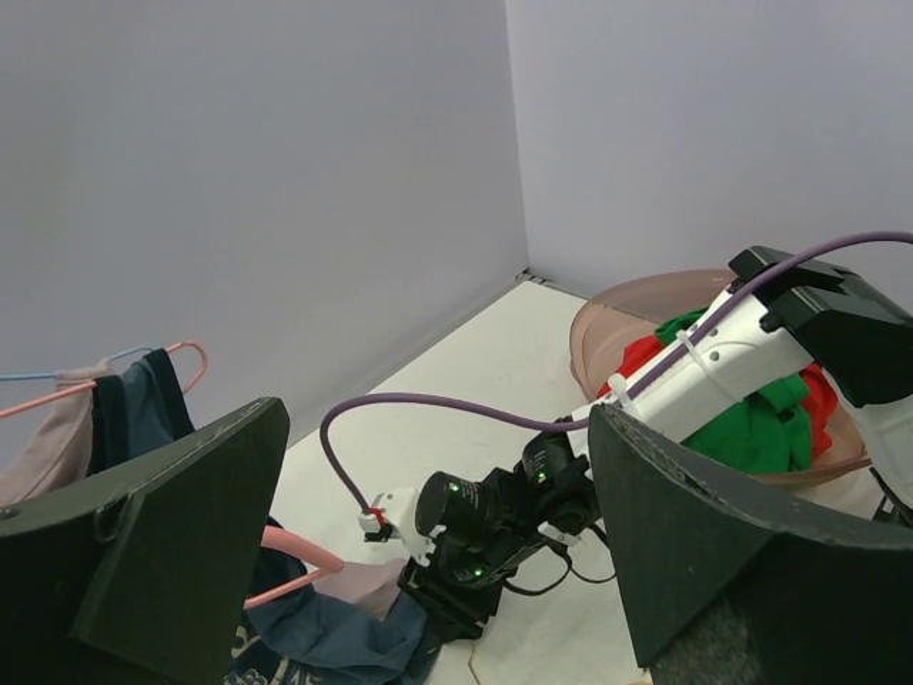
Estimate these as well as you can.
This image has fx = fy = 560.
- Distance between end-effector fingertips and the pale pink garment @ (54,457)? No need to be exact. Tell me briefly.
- Something like 42 cm.
